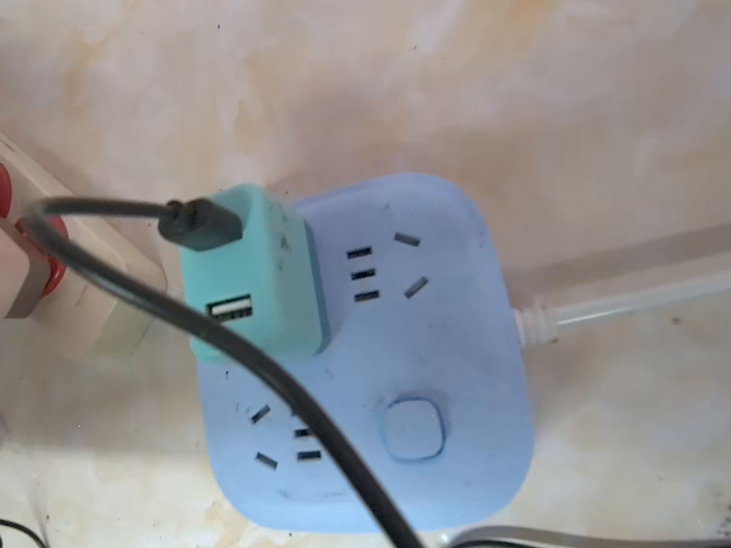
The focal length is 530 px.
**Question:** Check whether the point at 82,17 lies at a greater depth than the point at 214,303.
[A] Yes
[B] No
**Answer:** A

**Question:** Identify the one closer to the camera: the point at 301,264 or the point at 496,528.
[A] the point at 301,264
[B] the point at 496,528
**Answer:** A

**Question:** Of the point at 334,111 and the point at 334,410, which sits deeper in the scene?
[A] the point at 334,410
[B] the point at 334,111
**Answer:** B

